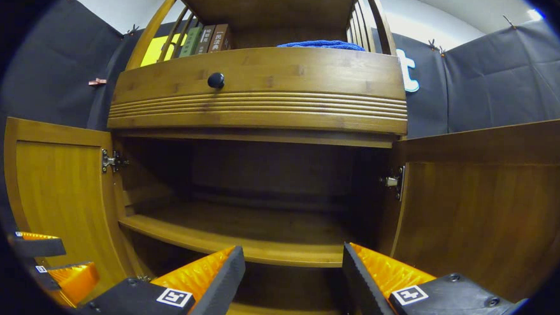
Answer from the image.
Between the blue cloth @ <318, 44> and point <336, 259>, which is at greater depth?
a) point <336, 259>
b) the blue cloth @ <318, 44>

b

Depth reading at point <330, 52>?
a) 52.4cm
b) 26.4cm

b

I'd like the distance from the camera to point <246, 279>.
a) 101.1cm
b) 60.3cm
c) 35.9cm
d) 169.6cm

b

